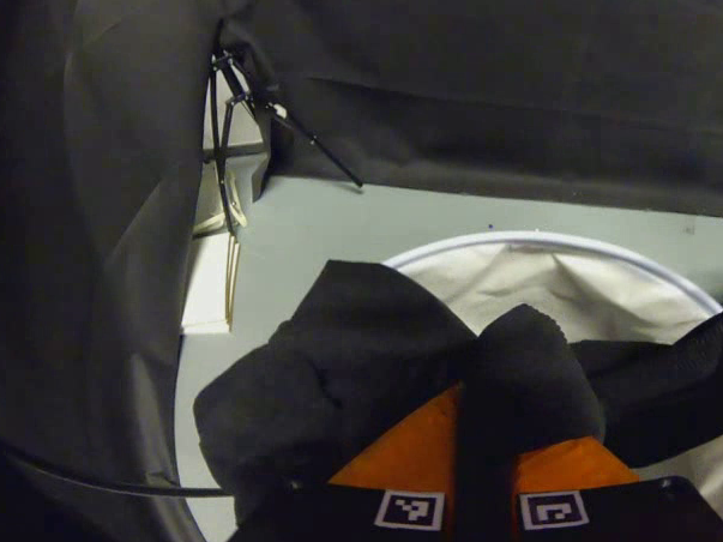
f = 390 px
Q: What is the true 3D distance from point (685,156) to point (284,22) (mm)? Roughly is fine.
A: 998 mm.
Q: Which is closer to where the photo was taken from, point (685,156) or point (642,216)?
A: Point (685,156).
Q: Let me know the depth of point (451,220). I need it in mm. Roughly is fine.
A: 867 mm.
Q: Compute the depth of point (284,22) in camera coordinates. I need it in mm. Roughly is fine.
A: 619 mm.
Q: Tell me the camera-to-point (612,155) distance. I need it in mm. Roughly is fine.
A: 708 mm.
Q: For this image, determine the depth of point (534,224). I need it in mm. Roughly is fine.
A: 839 mm.
